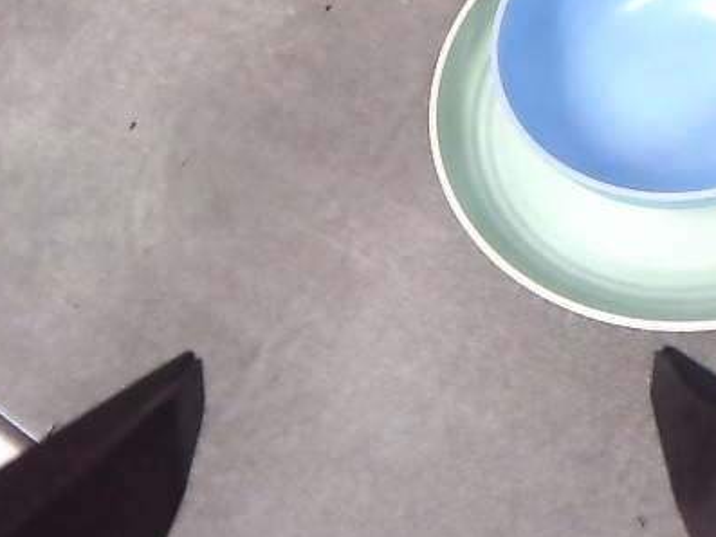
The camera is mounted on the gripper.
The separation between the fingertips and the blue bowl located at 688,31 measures 28.1 centimeters.
